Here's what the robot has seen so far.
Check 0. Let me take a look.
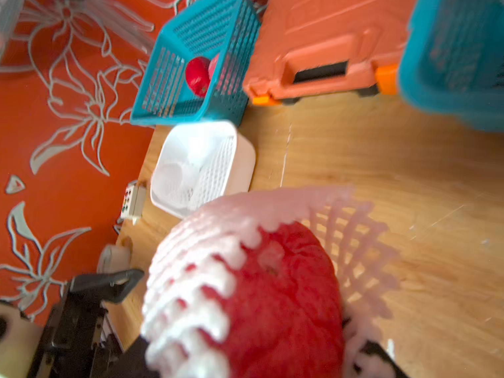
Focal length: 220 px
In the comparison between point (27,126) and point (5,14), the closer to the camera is point (5,14).
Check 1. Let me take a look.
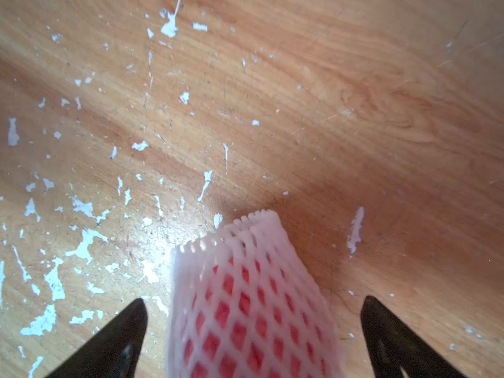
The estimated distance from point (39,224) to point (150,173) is 4 inches.
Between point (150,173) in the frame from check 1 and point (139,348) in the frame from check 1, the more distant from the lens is point (150,173) in the frame from check 1.
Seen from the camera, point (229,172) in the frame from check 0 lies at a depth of 13 inches.
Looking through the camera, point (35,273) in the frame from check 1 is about 7 inches away.
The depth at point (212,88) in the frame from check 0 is 14 inches.
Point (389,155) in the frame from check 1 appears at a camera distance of 5 inches.
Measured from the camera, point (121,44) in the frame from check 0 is 26 inches away.
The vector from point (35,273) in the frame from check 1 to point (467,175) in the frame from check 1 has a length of 12 inches.
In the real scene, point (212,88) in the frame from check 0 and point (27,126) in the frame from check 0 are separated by 22 inches, point to point.
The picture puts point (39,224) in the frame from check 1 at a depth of 7 inches.
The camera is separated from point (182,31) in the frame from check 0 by 22 inches.
